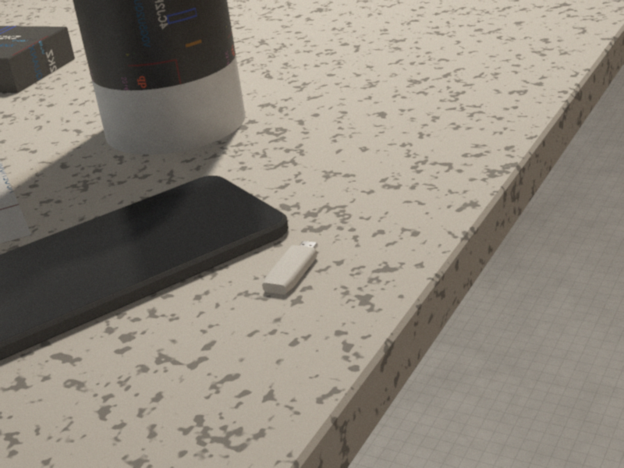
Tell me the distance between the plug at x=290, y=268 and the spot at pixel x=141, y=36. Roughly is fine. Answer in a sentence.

The segment joining the plug at x=290, y=268 and the spot at pixel x=141, y=36 has a length of 0.19 meters.

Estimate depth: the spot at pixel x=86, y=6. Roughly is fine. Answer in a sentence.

The spot at pixel x=86, y=6 lies at roughly 0.54 meters from the camera.

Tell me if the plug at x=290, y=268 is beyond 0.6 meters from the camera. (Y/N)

N

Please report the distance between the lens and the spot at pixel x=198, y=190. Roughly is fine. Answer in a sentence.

From where the picture was taken, the spot at pixel x=198, y=190 is about 0.50 meters away.

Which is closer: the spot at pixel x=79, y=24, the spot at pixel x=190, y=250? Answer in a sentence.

The nearer to the camera, of the spot at pixel x=79, y=24 and the spot at pixel x=190, y=250, is the spot at pixel x=190, y=250.

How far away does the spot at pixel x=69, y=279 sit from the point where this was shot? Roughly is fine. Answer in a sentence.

The estimated depth of the spot at pixel x=69, y=279 from the camera is 0.43 meters.

